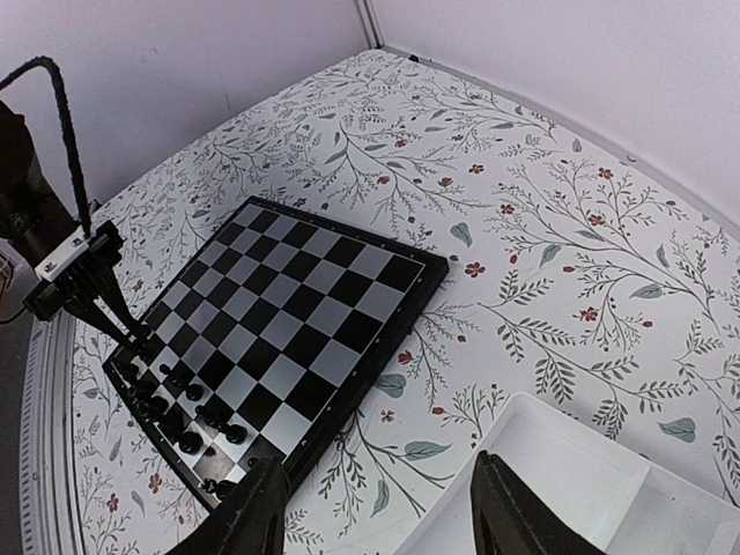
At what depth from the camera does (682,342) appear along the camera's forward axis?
23.8cm

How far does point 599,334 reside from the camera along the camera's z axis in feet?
0.878

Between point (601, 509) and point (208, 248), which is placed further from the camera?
point (208, 248)

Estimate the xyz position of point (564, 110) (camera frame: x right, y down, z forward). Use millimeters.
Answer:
(262, -223, 460)

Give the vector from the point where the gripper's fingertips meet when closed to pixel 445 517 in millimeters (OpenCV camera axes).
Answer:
(47, 106, 129)

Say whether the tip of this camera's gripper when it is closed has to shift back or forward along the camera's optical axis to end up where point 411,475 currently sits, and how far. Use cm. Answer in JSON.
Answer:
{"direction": "forward", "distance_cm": 15.4}

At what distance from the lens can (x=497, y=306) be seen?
0.311 meters

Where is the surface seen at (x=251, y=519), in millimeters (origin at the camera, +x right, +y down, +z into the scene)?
(-25, 52, 70)

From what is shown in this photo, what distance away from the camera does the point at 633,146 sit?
1.268ft

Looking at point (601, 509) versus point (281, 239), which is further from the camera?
point (281, 239)

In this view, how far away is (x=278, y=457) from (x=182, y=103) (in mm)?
738

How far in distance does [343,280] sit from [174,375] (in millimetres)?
184

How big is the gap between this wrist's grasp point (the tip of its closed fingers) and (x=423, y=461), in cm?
18.0

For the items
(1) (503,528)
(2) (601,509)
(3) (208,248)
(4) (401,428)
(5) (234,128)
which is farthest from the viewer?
(5) (234,128)

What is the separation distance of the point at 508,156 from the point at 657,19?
233 mm

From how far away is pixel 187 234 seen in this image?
1.658 ft

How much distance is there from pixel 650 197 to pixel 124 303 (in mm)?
501

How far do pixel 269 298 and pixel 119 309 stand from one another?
13.9cm

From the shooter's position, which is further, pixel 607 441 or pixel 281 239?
pixel 281 239

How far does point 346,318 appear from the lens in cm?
32.4

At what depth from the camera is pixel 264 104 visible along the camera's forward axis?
2.338 feet

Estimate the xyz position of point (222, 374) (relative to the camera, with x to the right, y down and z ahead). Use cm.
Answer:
(-13.1, 8.7, 32.3)

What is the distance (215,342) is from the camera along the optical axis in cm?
34.6

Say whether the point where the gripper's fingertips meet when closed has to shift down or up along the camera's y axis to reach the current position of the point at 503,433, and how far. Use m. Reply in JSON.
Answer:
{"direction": "down", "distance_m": 0.056}

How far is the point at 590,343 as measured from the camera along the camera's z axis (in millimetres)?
266

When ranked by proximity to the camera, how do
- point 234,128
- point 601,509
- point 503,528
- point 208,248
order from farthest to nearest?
point 234,128 → point 208,248 → point 601,509 → point 503,528

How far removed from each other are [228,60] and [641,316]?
0.822 metres
